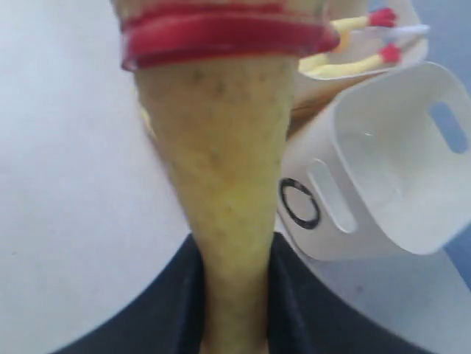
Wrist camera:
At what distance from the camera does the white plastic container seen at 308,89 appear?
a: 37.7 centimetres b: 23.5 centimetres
a
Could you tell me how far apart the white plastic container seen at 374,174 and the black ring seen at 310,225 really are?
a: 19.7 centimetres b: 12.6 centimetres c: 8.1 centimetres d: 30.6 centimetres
a
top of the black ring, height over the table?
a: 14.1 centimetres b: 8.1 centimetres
b
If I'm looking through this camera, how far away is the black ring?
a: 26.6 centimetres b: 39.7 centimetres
b
